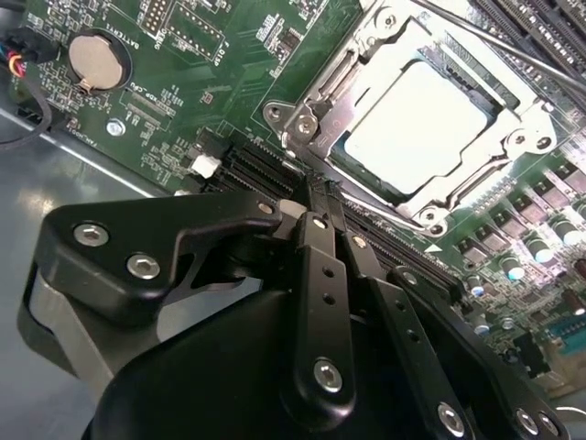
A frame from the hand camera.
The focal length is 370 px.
the depth at the spot at column 558, row 205, in inches? Leave out the unit.
Answer:
6.1
the depth at the spot at column 237, row 350, in inches? Leave out the unit.
Answer:
2.7
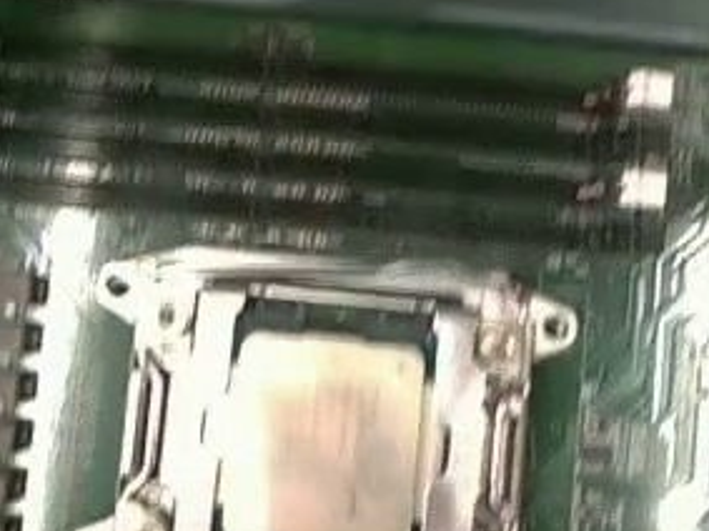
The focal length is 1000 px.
the depth at the spot at column 597, row 514, in inches? Leave out the unit.
Answer:
8.4
the depth at the spot at column 116, row 226, in inches? Leave out the unit.
Answer:
8.4
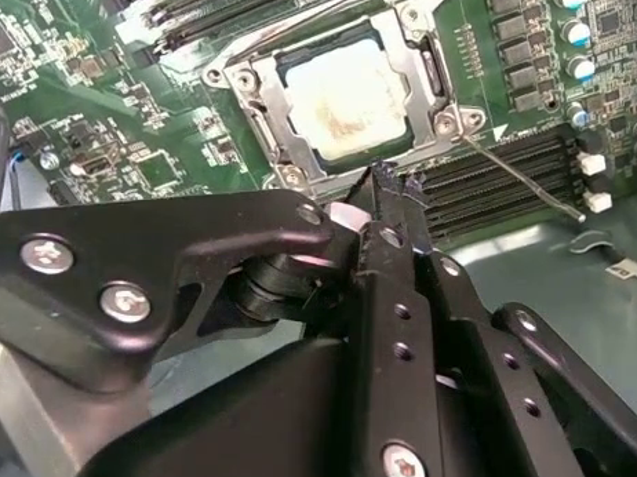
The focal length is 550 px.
the depth at the spot at column 247, row 332, in inches? Leave out the unit.
Answer:
4.3
the depth at the spot at column 520, row 270, in inches? Leave out the unit.
Answer:
9.6
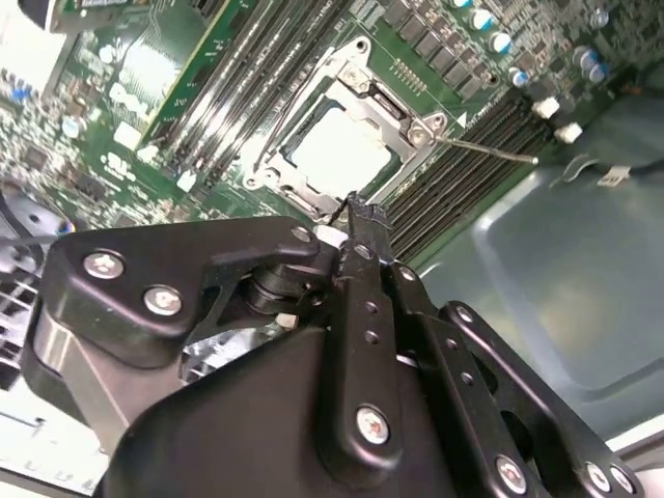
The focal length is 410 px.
the depth at the spot at column 264, row 81, in inches? Leave out the unit.
Answer:
8.1
the depth at the spot at column 586, row 236, in inches? Leave out the unit.
Answer:
7.4
